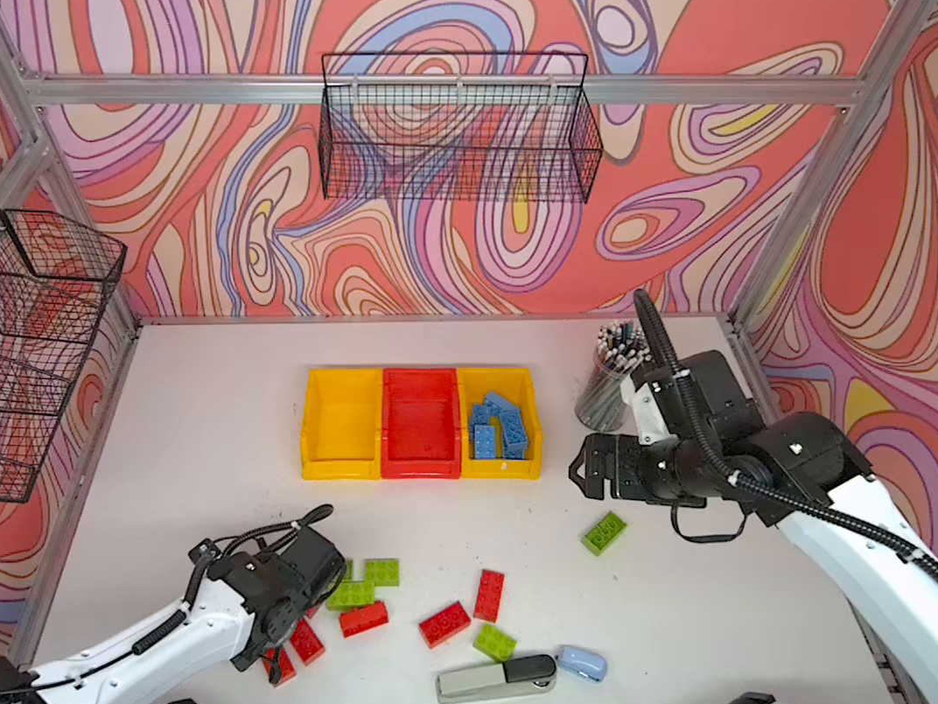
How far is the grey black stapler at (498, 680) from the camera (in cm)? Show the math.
Edges: (436, 691), (559, 668)
True size ≈ 15.4 cm
Size in pixels = √((559 − 436)² + (691 − 668)²) = 125 px
Focal length ≈ 640 px
Distance = focal length × true size / size in pixels = 640 × 15.4 / 125 = 78.8 cm
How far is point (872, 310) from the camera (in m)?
0.927
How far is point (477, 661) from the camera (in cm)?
83.6
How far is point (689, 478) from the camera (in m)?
0.575
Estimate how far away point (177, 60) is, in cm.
92.0
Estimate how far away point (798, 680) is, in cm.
84.4
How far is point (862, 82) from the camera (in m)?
0.921
